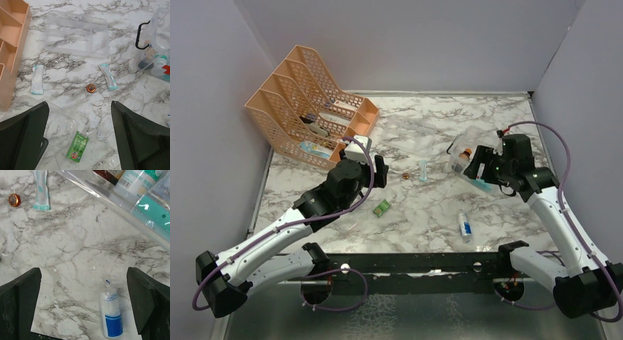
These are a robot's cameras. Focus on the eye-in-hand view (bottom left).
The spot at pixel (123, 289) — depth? 0.311 m
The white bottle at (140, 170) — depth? 0.220 m
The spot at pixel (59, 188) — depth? 0.319 m
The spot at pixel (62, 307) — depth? 0.370 m
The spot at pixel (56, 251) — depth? 0.349 m
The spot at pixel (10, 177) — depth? 0.355 m
